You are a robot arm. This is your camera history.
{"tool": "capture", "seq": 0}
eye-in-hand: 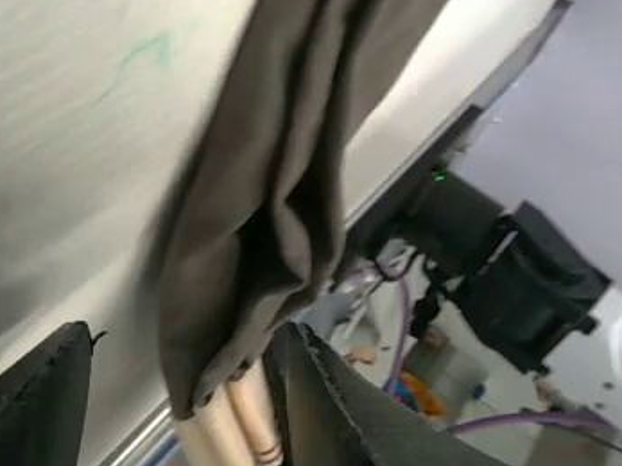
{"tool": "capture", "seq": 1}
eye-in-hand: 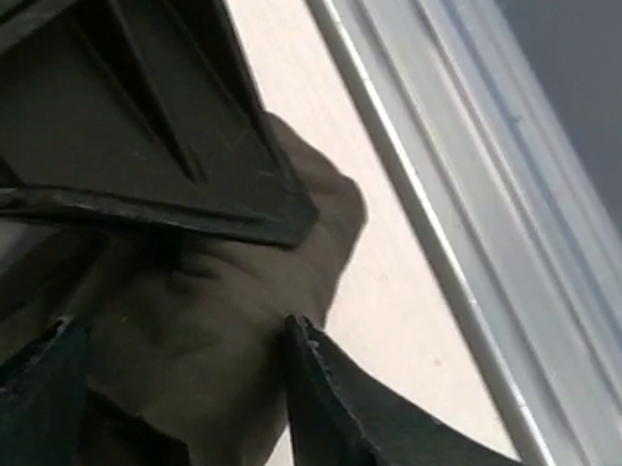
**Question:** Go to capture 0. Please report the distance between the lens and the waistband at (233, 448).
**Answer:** Approximately 20.6 centimetres.

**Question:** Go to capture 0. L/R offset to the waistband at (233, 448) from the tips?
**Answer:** My estimate is 1.0 centimetres to the right.

